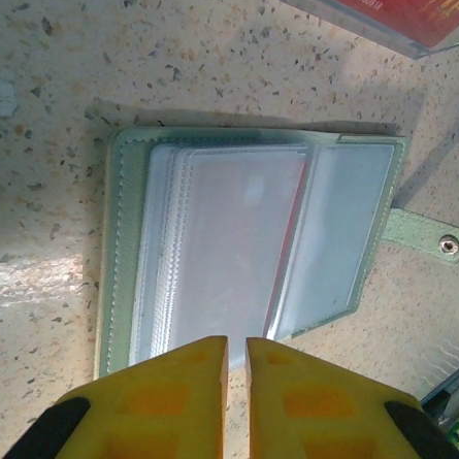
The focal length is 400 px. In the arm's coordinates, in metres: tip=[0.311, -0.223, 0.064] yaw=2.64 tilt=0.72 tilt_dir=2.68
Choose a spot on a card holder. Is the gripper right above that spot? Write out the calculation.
Card holder: pixel (123, 274)
Spot straight below the gripper: (144, 277)
Error right in the picture ≈ -0.005 m
Error up in the picture ≈ 0.002 m
Picture right, in the arm's axes = (cos(yaw), sin(yaw)) = (cos(2.64), sin(2.64)) = (-0.877, 0.481)
Picture up, in the arm's axes = (-sin(yaw), cos(yaw)) = (-0.481, -0.877)
Move = error right × picture right + error up × picture up = -0.005 × (-0.877, 0.481) + 0.002 × (-0.481, -0.877) = (0.003, -0.004) m
Goal = tip + move = (0.311, -0.223) + (0.003, -0.004) = (0.314, -0.227) m
Distance to move = √(0.003² + (-0.004)²) = 0.005 m
Lined up (within 0.02 m)? 0.005 < 0.02, so yes
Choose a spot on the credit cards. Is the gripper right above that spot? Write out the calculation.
Credit cards: pixel (293, 223)
Spot straight below the gripper: (144, 277)
Error right in the picture ≈ 0.067 m
Error up in the picture ≈ -0.004 m
Picture right, in the arm's axes = (cos(yaw), sin(yaw)) = (cos(2.64), sin(2.64)) = (-0.877, 0.481)
Picture up, in the arm's axes = (-sin(yaw), cos(yaw)) = (-0.481, -0.877)
Move = error right × picture right + error up × picture up = 0.067 × (-0.877, 0.481) + (-0.004) × (-0.481, -0.877) = (-0.057, 0.036) m
Goal = tip + move = (0.311, -0.223) + (-0.057, 0.036) = (0.254, -0.187) m
Distance to move = √((-0.057)² + 0.036²) = 0.067 m
Lined up (within 0.02 m)? 0.067 ≥ 0.02, so no
